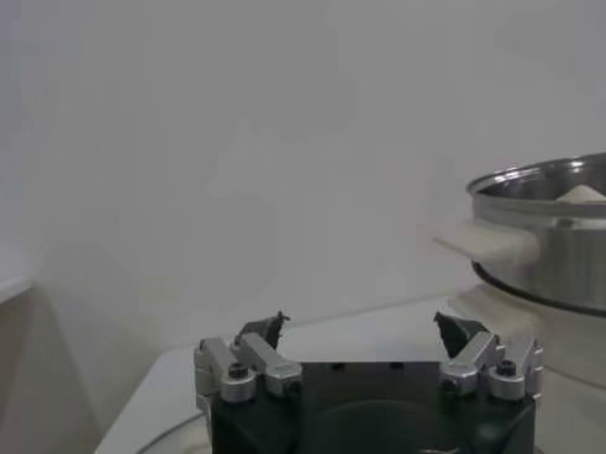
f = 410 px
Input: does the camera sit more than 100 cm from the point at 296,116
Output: no
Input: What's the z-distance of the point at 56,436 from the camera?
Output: 73.9 cm
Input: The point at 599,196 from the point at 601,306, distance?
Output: 18.1 cm
